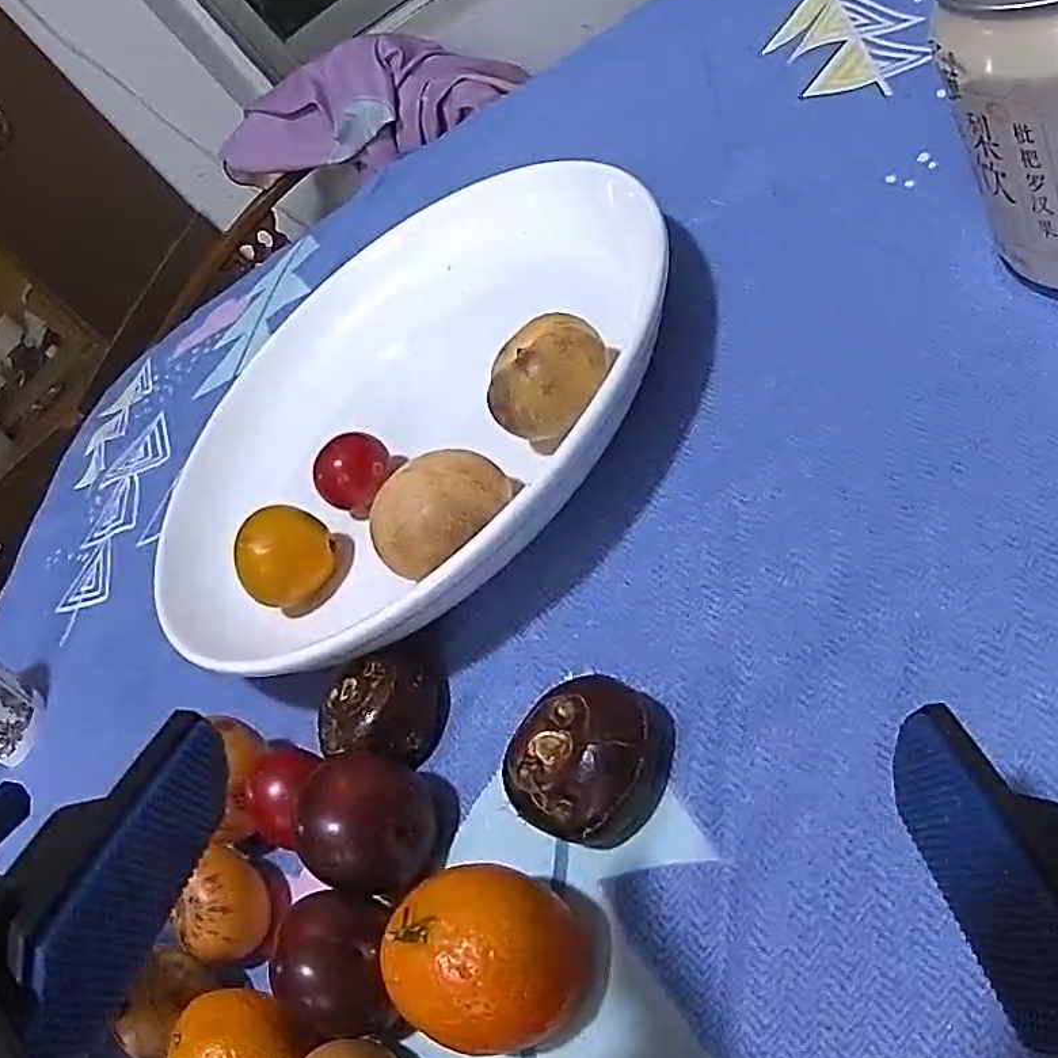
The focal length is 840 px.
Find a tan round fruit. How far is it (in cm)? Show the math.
Position in the image: (434, 502)
Endpoints: (379, 555), (485, 458)
Apparent span = √((485 − 379)² + (555 − 458)²) = 144 px
True span ≈ 4.4 cm
Distance from the camera = focal length × true span ÷ apparent span = 840 × 4.4 ÷ 144 = 25.7 cm
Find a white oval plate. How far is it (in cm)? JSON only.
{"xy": [389, 349], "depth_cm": 39.8}
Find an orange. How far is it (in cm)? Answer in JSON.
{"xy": [479, 955], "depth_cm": 15.2}
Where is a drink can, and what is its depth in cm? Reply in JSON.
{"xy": [1051, 54], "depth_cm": 14.8}
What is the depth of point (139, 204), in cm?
131.5
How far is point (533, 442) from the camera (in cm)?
28.5
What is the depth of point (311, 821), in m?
0.20
